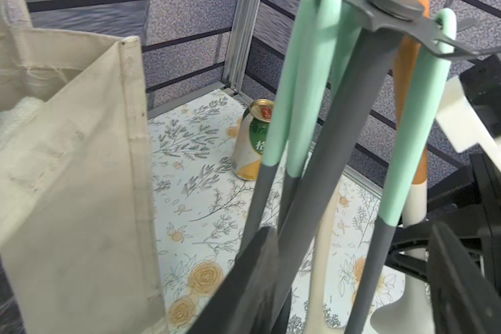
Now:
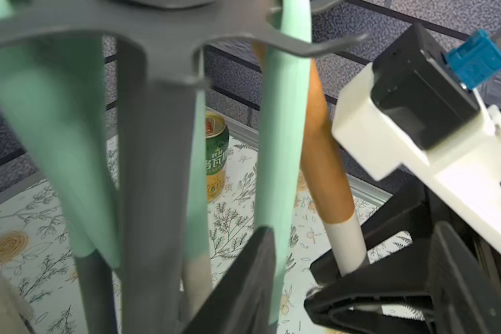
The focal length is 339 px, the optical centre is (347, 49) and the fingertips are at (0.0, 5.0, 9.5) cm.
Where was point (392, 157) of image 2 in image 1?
[472, 138]
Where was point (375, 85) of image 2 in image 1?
[465, 89]
